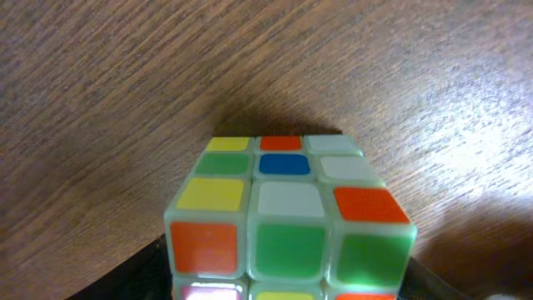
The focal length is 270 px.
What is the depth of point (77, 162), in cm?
11.7
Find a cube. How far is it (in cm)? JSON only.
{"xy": [289, 227], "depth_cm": 6.3}
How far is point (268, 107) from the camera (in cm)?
10.5
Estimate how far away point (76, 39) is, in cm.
9.8
